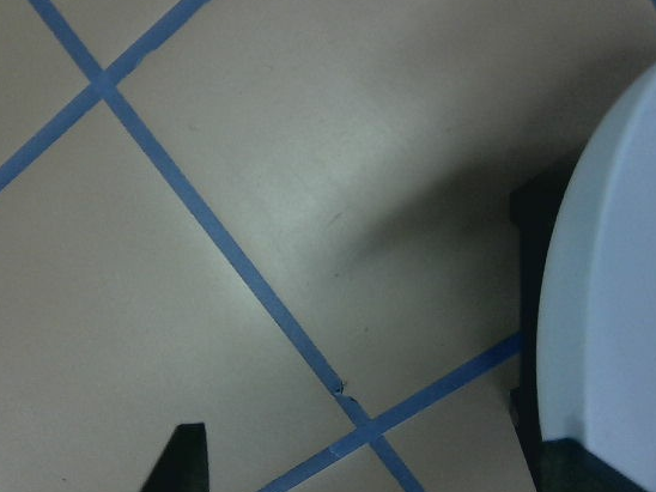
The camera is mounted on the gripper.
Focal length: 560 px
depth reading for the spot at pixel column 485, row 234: 28 centimetres
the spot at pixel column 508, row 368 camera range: 29 centimetres
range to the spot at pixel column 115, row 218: 30 centimetres
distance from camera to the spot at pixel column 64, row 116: 29 centimetres
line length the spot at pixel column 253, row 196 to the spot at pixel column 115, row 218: 8 centimetres
